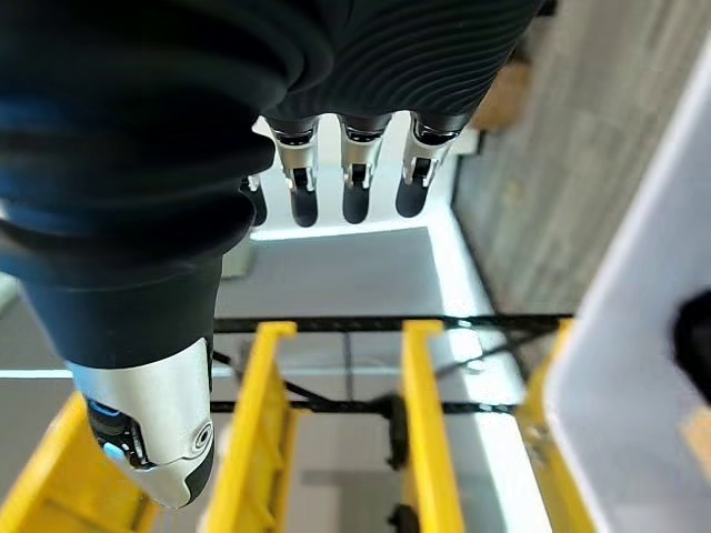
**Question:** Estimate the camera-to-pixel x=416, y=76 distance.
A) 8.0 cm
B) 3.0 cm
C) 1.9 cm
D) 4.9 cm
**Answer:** A

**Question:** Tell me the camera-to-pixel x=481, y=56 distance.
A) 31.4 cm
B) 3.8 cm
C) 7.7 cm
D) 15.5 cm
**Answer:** C

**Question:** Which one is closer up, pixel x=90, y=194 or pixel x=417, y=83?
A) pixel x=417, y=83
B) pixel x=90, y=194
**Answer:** B

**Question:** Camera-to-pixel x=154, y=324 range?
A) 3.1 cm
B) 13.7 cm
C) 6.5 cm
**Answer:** C

